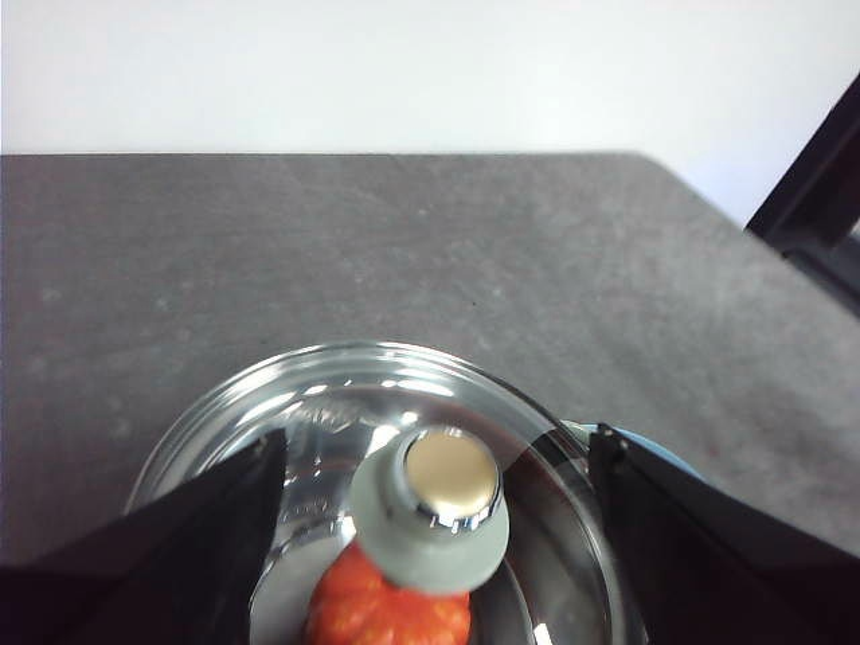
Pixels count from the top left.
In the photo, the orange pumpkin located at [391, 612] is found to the left of the gripper.
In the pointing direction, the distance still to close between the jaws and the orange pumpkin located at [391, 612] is 91 millimetres.
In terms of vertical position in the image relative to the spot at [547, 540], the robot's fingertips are further up.
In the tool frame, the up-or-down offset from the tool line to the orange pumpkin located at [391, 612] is 140 millimetres down.
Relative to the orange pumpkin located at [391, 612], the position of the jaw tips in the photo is higher.
